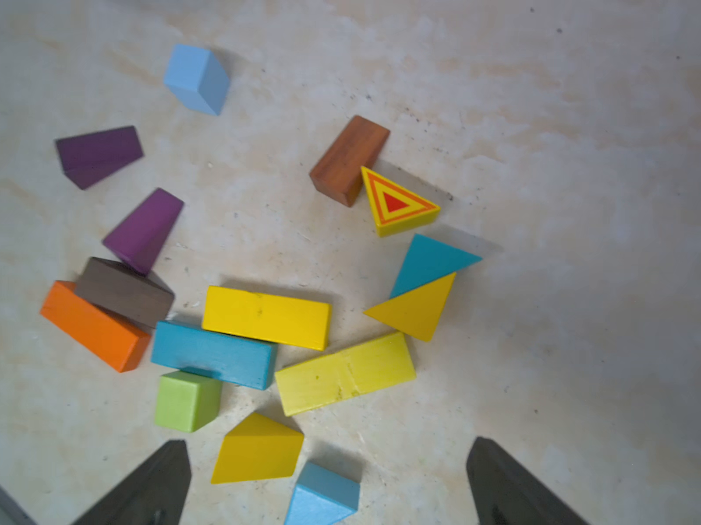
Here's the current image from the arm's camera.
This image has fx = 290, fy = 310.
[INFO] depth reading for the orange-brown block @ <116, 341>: 0.220 metres
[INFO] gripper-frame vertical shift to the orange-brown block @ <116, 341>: 0.049 metres down
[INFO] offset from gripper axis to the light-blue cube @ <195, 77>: 0.099 metres to the left, then 0.114 metres up
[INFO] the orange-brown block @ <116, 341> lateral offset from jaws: 0.162 metres to the left
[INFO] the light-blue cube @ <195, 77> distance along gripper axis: 0.183 metres
